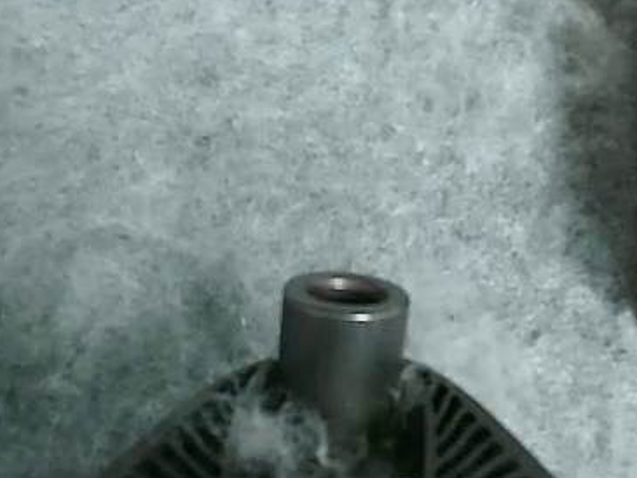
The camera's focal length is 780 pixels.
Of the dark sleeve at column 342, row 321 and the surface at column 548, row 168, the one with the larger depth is the surface at column 548, row 168.
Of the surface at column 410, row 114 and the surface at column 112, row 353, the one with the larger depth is the surface at column 410, row 114.
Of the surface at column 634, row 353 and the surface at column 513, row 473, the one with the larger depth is the surface at column 634, row 353.
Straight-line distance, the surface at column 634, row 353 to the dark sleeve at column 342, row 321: 4 inches.
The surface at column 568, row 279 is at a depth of 7 inches.
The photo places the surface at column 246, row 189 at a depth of 7 inches.
